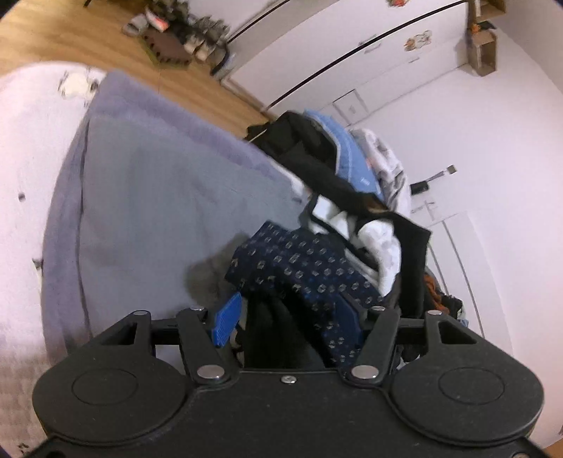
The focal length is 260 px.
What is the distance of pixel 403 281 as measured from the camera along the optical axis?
1.643 ft

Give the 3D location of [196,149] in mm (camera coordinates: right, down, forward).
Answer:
(-109, -97, 287)

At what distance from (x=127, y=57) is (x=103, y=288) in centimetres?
126.0

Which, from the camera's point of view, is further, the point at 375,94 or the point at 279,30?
the point at 375,94

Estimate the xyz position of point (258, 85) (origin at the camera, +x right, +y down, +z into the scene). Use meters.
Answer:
(-0.197, -0.968, 1.557)

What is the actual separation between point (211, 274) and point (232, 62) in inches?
66.29

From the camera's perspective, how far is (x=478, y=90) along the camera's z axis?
158.1 cm

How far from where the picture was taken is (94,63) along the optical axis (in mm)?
677

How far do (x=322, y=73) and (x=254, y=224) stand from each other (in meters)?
1.695

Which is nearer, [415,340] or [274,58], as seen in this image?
[415,340]

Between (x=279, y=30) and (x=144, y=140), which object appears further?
(x=279, y=30)

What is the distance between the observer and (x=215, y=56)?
1.436 metres

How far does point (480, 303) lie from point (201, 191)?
1915 mm

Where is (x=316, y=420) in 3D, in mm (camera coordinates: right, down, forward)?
(6, 40, 45)

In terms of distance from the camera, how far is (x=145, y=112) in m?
0.240

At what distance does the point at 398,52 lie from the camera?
4.859 ft

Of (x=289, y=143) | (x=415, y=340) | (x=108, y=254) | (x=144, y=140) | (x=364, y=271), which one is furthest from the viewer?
(x=289, y=143)

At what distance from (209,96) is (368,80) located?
122.2 centimetres

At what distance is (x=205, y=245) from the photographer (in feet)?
0.775

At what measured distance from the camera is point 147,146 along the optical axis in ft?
0.730

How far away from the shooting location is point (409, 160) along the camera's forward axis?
1.925 meters

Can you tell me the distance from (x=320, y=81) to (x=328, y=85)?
8.7 centimetres

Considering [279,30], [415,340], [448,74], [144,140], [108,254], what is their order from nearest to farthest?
[415,340], [108,254], [144,140], [279,30], [448,74]
